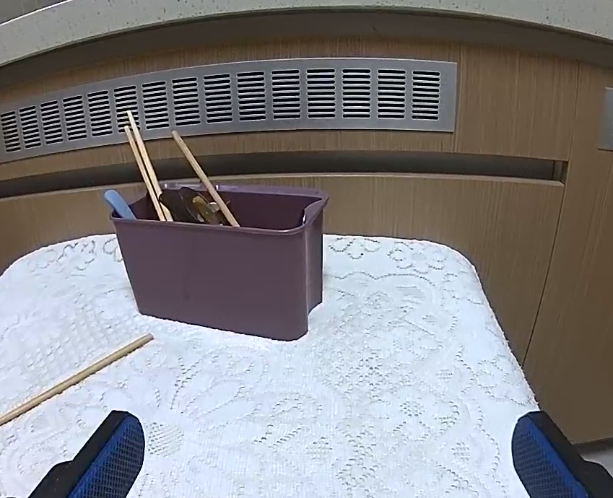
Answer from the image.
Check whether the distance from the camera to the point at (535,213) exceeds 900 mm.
no
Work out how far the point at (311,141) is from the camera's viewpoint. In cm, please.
roughly 48.5 cm
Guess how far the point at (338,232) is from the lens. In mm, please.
roughly 531 mm
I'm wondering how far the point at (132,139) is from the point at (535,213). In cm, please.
roughly 47.7 cm
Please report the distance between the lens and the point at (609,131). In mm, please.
roughly 442 mm
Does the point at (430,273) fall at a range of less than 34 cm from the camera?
no
